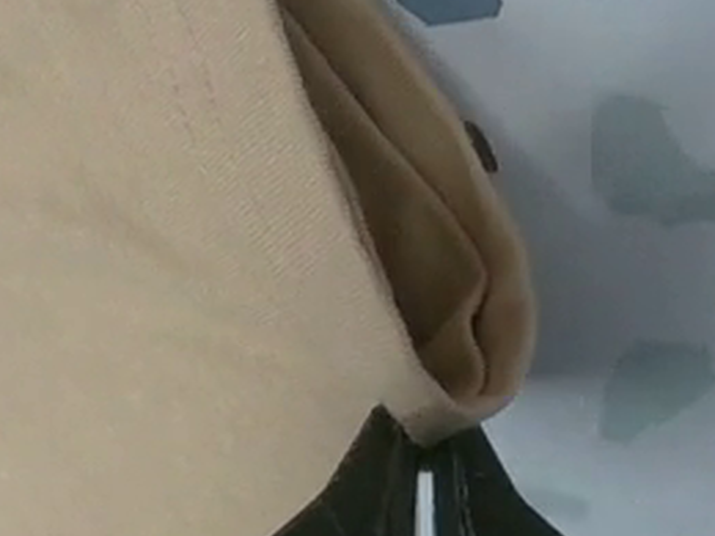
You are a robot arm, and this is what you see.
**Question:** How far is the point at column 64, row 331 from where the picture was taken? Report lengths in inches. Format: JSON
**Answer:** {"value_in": 7.0}

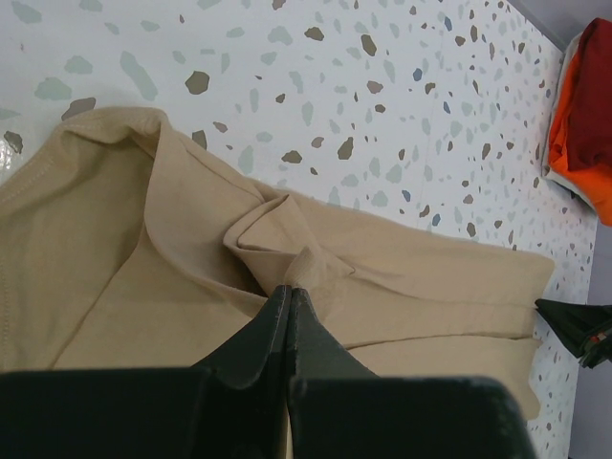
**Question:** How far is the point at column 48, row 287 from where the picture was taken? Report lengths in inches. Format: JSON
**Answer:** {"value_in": 8.6}

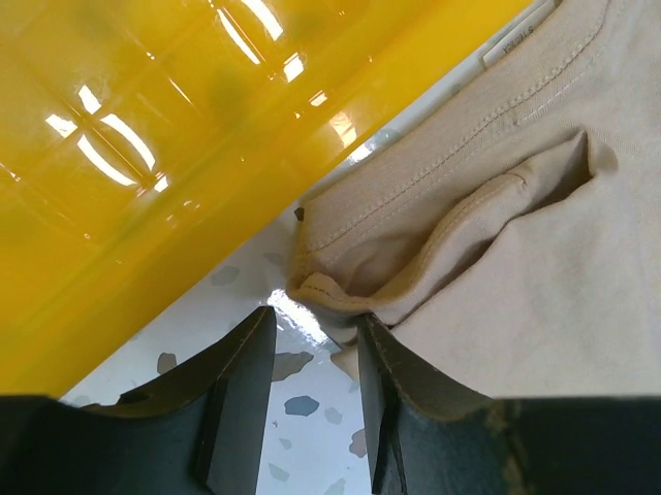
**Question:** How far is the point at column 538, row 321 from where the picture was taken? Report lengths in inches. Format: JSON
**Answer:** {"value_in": 7.1}

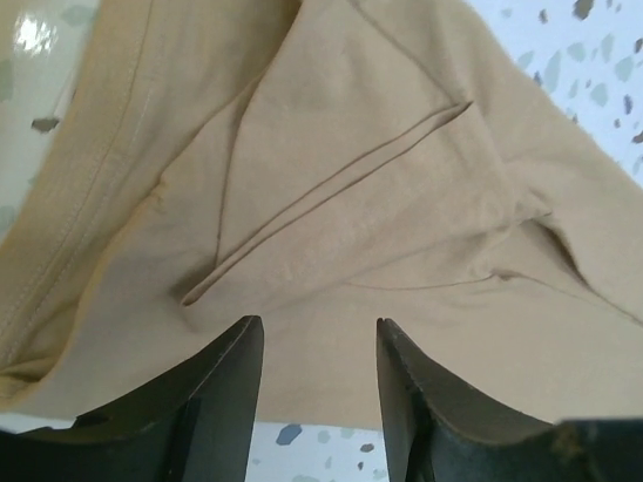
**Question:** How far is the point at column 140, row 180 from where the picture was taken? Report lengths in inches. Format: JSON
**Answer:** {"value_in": 7.5}

